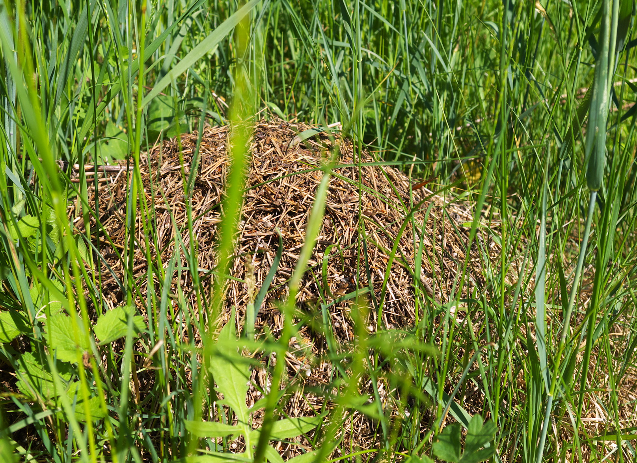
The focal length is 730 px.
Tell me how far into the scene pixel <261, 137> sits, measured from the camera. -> Approximately 99.9 cm.
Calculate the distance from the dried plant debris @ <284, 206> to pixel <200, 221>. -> Around 10.5 cm, point to point.
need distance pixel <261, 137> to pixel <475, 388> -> It's about 43.4 cm.
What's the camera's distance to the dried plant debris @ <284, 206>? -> Around 90.4 cm.
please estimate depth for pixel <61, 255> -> Roughly 79.8 cm from the viewpoint.
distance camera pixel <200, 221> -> Maybe 88.3 cm.
